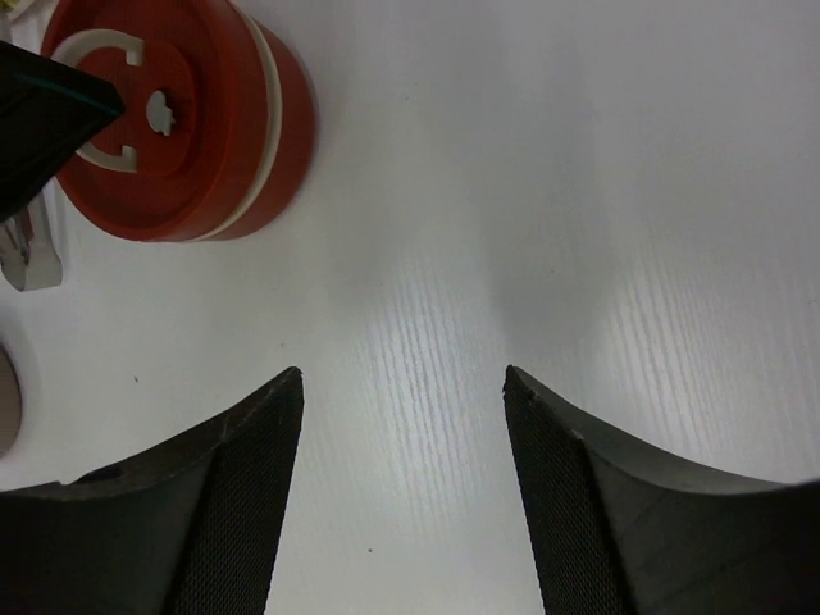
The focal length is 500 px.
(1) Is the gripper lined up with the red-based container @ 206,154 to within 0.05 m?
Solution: No.
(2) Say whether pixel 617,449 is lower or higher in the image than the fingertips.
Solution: Lower.
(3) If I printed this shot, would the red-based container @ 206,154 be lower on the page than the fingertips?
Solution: No.
